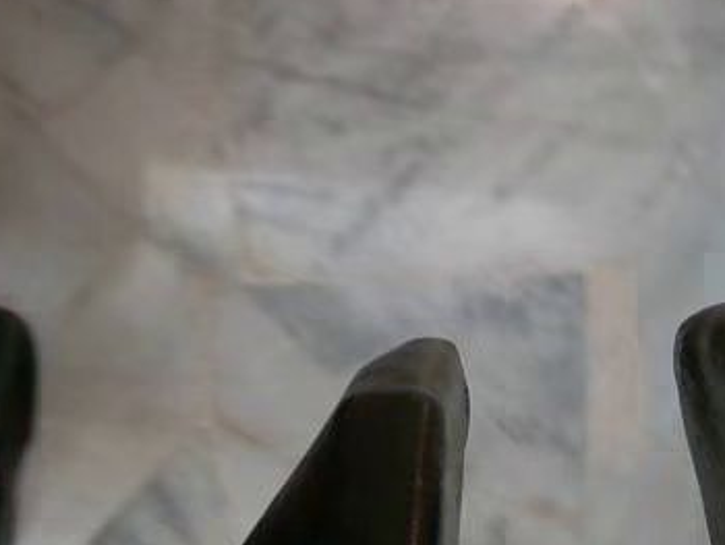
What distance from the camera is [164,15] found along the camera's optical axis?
2.093 ft

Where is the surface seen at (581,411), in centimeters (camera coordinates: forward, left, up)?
(72.0, -19.3, -12.2)

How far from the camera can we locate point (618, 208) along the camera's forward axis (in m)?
0.732

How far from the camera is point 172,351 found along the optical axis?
2.107 feet

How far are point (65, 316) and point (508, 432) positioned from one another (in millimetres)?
362

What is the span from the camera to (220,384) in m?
0.650

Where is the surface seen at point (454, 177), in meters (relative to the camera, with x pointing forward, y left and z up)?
(0.690, -0.076, 0.077)

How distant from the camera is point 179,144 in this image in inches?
25.28

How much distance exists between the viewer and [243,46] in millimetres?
651

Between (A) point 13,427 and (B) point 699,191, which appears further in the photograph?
(B) point 699,191

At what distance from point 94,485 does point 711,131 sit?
61.2 cm

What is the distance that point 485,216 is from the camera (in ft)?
2.287

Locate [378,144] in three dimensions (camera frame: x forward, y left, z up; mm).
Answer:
(675, -13, 101)

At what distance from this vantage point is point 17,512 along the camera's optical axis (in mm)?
615

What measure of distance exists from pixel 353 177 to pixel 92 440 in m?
0.279

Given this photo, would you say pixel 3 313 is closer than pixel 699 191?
Yes

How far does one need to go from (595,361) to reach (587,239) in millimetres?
108

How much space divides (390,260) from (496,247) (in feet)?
0.302

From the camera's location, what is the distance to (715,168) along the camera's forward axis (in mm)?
766

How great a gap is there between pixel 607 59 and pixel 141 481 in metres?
0.520
